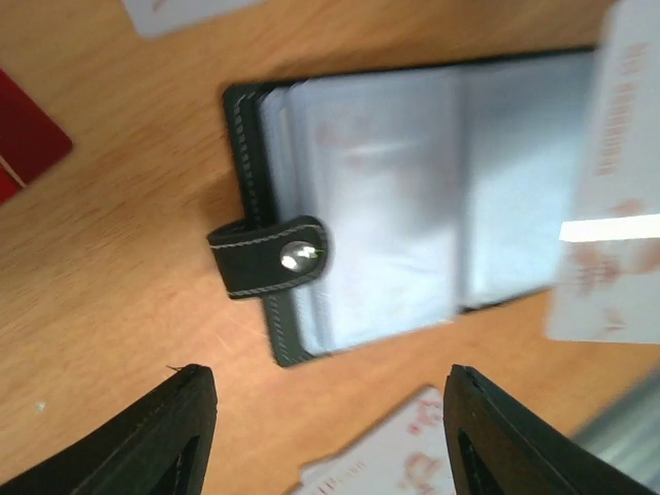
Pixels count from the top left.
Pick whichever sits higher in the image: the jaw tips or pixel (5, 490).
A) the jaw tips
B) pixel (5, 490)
A
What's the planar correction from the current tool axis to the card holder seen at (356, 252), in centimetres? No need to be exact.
Right: 1 centimetre / up: 1 centimetre
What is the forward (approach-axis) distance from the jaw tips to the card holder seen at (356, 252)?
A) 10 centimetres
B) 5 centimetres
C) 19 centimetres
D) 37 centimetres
B
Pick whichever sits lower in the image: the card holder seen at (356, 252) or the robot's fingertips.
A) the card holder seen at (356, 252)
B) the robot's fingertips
B
